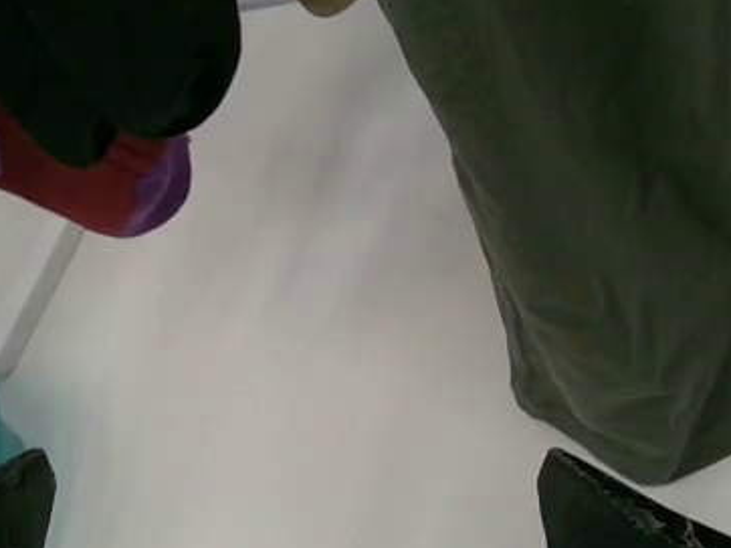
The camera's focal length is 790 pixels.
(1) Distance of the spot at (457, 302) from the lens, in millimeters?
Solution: 491 millimeters.
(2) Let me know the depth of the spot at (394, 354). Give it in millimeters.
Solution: 487 millimeters.
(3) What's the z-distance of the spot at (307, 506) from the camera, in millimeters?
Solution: 450 millimeters.
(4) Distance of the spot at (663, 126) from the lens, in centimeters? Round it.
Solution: 24 centimeters.
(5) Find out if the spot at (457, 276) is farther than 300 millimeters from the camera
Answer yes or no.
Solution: Yes.
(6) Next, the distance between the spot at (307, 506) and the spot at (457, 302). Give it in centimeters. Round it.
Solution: 15 centimeters.
